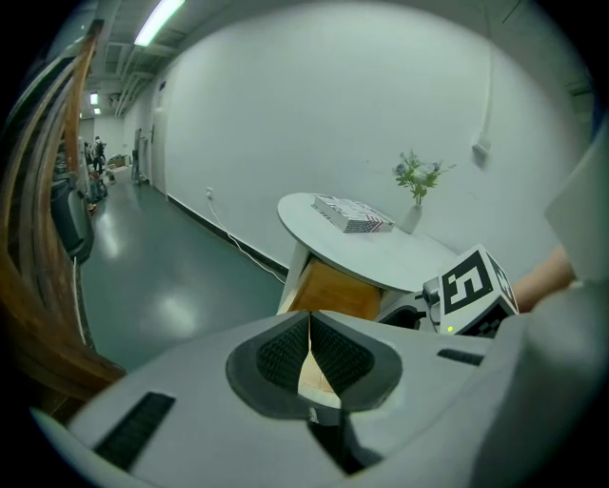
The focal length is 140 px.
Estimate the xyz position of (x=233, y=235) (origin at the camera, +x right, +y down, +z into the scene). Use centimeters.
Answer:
(-66.1, -5.2, 122.2)

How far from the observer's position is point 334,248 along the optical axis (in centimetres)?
26.1

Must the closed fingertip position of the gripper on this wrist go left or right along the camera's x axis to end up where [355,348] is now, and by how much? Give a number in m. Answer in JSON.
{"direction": "right", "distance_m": 0.017}

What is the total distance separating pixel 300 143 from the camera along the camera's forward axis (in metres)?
0.720

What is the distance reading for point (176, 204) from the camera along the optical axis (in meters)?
1.489

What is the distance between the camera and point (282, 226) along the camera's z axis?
98.0 cm

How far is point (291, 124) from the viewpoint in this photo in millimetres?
690

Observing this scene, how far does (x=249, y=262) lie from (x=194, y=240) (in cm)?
61.0

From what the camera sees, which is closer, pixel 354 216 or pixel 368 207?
pixel 354 216

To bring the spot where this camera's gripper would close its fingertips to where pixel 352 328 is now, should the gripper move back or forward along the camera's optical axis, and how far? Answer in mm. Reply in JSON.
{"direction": "back", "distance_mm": 37}

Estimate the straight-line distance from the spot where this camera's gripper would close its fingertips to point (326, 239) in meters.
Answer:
0.184

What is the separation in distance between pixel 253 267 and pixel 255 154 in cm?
85.2

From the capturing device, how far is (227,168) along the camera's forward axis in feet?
3.199

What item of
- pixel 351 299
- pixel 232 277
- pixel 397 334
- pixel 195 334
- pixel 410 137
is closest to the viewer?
pixel 397 334

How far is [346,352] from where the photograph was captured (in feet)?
0.220

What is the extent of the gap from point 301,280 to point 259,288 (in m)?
0.772

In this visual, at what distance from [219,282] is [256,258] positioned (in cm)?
36.3

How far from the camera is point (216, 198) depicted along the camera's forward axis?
3.759 feet

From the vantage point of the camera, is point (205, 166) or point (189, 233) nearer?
point (205, 166)

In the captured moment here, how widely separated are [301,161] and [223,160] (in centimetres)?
69.2

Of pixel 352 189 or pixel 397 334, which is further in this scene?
pixel 352 189

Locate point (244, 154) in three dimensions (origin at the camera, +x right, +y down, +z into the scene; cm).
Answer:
(-44.0, -61.3, 87.9)

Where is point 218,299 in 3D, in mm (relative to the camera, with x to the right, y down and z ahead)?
(-578, 383, 821)

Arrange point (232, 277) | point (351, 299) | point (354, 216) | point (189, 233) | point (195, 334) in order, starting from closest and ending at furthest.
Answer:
point (354, 216) < point (351, 299) < point (195, 334) < point (232, 277) < point (189, 233)

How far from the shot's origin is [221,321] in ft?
2.346

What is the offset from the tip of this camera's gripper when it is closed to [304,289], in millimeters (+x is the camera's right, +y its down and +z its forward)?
(-12, 98, 333)

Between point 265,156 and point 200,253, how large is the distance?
95.7 centimetres
